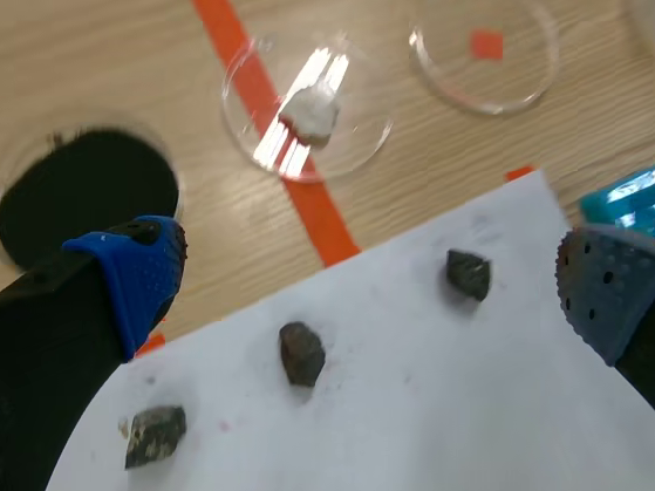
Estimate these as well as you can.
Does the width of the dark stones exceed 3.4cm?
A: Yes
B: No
B: No
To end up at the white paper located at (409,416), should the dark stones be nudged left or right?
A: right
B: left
A: right
